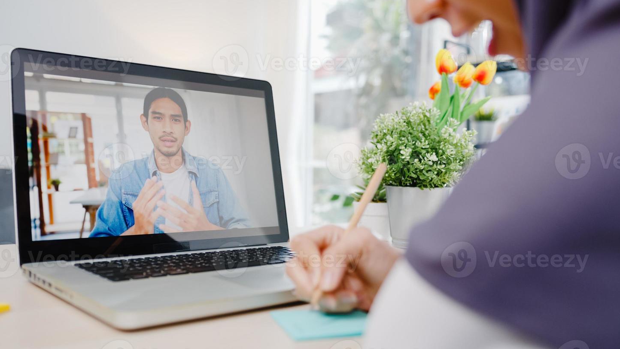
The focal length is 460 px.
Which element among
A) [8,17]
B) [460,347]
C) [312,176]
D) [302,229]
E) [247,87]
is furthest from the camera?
[312,176]

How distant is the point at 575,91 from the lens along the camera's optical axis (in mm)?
282

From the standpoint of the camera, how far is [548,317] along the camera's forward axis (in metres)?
0.27

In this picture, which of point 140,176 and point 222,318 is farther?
point 140,176

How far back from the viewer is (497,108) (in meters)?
2.88

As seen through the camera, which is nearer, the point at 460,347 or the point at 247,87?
the point at 460,347

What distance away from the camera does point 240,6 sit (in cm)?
378

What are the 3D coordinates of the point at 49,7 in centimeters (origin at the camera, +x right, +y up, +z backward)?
(-160, 102, -286)

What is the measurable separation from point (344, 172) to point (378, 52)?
3.40 ft

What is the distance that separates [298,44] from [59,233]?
3.18 meters

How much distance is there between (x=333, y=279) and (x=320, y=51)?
3.62 meters

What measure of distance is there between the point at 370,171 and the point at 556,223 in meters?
0.73

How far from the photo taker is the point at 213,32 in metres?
3.65

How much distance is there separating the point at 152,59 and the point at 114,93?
2.77m

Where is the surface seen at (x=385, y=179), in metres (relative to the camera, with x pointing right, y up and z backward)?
(0.16, -0.01, -0.96)

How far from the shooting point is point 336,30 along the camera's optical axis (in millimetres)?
3917

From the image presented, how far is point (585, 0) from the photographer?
0.30m

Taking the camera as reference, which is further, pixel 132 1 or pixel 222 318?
pixel 132 1

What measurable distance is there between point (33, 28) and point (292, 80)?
69.6 inches

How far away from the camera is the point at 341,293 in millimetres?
491

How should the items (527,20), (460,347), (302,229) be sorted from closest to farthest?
(460,347)
(527,20)
(302,229)

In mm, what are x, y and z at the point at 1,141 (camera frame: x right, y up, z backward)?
(-1773, 191, -2677)

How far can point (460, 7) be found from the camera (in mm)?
412
